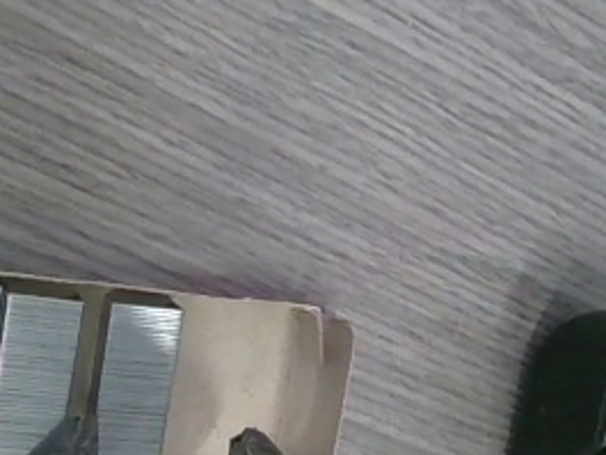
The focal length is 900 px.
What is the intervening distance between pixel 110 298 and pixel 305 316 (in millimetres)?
34

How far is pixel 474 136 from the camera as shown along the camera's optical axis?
0.171 meters

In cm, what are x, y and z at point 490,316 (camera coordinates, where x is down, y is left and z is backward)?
(1.8, -3.6, -17.8)

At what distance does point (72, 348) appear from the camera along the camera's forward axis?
0.138m

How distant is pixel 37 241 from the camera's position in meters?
0.143

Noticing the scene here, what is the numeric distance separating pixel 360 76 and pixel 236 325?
0.158ft

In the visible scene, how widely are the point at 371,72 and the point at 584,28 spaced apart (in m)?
0.043

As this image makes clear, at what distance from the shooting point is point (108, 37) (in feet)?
0.472

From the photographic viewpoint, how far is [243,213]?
0.156m

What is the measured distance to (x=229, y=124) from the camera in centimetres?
15.3

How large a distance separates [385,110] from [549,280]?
4.9 cm

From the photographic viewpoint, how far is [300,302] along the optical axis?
16.2cm

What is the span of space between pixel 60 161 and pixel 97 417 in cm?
4.2

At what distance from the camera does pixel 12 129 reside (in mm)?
140

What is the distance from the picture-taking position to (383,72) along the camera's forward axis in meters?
0.163

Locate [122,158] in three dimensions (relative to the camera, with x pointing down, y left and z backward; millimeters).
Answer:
(-11, 30, -147)

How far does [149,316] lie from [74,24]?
0.048 meters

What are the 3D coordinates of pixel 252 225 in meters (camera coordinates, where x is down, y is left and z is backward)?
(0.000, 0.009, -0.157)
